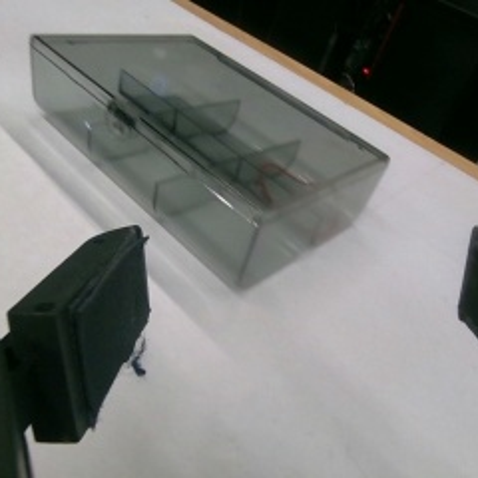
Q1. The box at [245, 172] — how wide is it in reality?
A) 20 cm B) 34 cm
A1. A) 20 cm

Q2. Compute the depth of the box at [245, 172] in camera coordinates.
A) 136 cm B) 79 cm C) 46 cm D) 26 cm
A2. D) 26 cm

